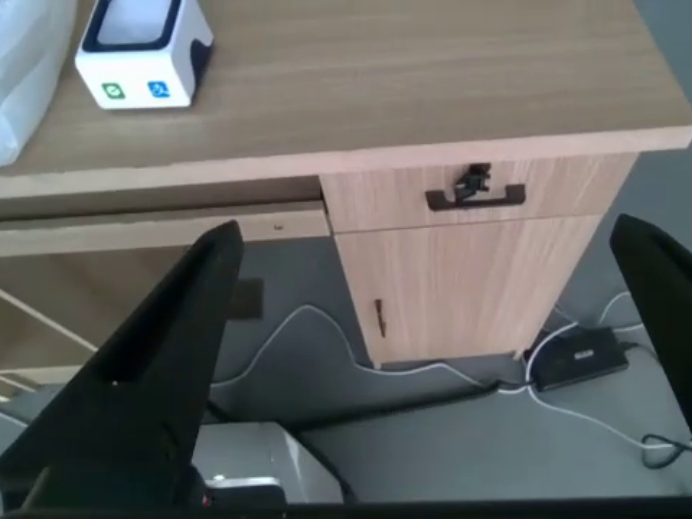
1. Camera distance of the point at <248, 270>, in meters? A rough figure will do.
1.14 m
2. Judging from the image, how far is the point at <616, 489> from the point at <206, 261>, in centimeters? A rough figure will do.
112 cm
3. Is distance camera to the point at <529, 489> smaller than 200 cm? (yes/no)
yes
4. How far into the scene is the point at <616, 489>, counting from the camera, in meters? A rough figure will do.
0.92 m
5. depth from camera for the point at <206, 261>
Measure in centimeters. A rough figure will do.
10 cm
